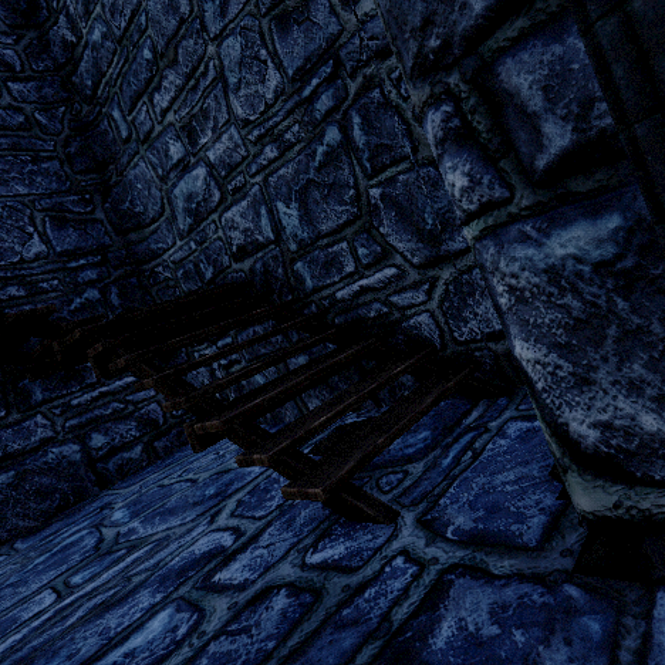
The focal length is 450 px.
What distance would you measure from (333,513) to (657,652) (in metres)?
1.67

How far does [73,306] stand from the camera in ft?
20.0

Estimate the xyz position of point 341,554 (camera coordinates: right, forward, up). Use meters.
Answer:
(0.05, 2.12, -0.98)

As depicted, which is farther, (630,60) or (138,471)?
(138,471)

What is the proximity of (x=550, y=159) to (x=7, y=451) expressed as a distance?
6.17m

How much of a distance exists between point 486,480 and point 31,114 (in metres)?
7.18

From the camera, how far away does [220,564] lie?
2553 millimetres

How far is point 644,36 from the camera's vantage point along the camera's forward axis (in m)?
0.65

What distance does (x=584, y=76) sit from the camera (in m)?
1.04

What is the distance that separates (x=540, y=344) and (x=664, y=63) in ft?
2.84

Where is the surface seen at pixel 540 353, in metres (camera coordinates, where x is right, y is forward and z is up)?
(0.65, 1.37, -0.06)

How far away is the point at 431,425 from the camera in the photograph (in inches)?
127

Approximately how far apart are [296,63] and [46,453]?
5.05m

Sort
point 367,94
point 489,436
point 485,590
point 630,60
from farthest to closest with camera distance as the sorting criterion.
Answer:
1. point 367,94
2. point 489,436
3. point 485,590
4. point 630,60

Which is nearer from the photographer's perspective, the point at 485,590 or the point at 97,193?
the point at 485,590

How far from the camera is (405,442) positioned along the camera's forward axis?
10.2 feet

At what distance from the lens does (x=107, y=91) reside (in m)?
5.90

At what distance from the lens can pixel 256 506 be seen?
3.16 metres

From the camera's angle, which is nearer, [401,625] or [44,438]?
[401,625]

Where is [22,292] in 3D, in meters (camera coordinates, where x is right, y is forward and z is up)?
(-3.67, 5.78, 0.51)

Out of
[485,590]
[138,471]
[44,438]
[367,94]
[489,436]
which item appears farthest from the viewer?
[138,471]

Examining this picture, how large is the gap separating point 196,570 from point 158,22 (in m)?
5.15

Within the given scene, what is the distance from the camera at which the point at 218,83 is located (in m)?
4.40
